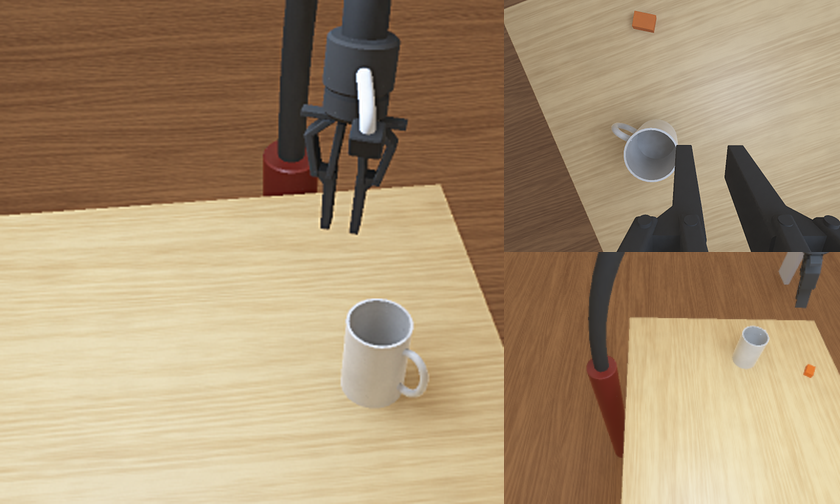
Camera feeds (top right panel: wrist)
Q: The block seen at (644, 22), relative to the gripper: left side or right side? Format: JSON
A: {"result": "left"}
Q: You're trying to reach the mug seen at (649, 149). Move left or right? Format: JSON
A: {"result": "left"}
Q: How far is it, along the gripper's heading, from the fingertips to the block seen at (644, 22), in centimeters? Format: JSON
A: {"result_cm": 30.9}
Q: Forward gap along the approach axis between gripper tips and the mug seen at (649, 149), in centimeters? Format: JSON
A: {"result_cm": 26.7}
